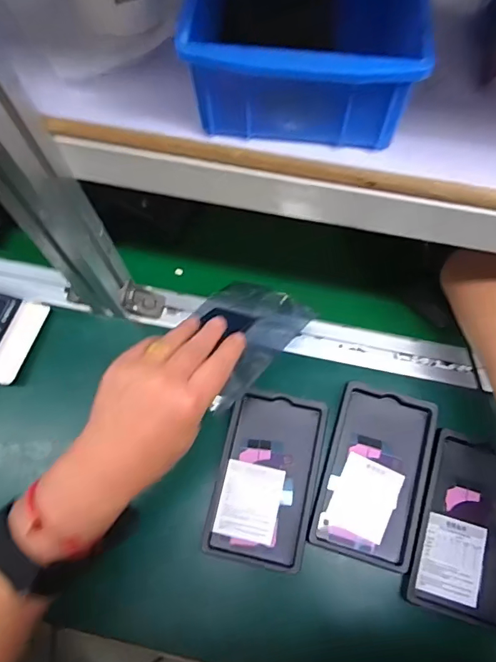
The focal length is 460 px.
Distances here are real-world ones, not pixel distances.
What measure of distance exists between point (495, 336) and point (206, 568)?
34.2 centimetres

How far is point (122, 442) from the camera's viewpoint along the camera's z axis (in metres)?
0.29

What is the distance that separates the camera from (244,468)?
1.438 ft

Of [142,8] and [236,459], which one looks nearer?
[142,8]

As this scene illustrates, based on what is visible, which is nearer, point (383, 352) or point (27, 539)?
point (27, 539)

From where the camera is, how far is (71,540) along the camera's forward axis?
0.945 feet

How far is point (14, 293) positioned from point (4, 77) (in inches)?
11.10

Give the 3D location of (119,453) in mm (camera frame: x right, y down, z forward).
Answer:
(-82, 78, 288)

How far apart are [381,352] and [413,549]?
0.20 meters

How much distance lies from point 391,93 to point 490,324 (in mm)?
214

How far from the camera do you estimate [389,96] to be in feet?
0.84

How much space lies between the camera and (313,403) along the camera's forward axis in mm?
450

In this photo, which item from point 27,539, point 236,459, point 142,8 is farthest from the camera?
point 236,459

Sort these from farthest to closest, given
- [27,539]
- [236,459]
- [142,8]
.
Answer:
[236,459], [142,8], [27,539]

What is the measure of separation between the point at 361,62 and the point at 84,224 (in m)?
0.24

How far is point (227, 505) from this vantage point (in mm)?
427

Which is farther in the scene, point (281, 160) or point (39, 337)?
point (39, 337)

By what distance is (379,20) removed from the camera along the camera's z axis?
37.5 cm

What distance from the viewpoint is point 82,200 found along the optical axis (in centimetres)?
37.2

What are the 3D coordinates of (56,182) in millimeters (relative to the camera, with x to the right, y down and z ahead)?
(-136, -105, 335)

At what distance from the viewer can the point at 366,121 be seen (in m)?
0.27

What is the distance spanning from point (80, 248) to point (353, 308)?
303 millimetres

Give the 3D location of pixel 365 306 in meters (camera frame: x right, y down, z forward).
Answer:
(0.136, -0.028, 0.531)
